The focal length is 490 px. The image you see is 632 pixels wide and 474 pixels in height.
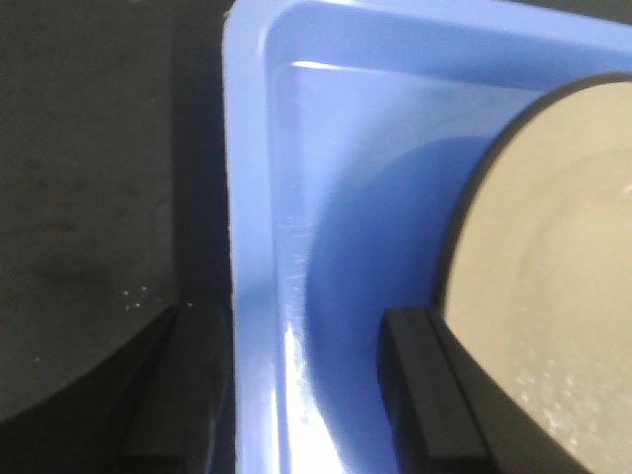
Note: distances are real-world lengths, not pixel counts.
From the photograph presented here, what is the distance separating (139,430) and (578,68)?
0.782 ft

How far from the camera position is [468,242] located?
6.36 inches

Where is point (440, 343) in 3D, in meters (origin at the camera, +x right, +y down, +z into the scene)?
(0.027, 0.025, 0.097)

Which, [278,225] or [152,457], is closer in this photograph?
[152,457]

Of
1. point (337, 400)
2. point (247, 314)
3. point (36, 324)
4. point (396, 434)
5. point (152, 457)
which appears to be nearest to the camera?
point (152, 457)

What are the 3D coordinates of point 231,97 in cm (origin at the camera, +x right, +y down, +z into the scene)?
(-2.3, -3.8, 15.5)

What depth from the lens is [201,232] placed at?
7.66 inches

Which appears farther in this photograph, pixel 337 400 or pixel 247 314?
pixel 337 400

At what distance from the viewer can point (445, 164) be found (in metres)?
0.230

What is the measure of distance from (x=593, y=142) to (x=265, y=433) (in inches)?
6.50

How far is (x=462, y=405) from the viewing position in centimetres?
8.2

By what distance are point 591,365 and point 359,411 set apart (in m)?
0.100

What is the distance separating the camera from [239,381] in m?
0.143

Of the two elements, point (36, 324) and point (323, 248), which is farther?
point (323, 248)

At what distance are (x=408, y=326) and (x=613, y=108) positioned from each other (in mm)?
151

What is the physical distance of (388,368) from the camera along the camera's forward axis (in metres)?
0.099

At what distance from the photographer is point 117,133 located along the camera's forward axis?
189 mm

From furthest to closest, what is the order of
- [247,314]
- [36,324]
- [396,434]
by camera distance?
[36,324]
[247,314]
[396,434]

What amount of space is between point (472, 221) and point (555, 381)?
88 millimetres

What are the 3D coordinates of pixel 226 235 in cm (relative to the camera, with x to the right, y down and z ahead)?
(-3.2, 0.7, 19.8)

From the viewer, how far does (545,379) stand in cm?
19.6

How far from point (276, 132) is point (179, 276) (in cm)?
7.0

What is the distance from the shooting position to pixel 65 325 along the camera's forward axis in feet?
0.573
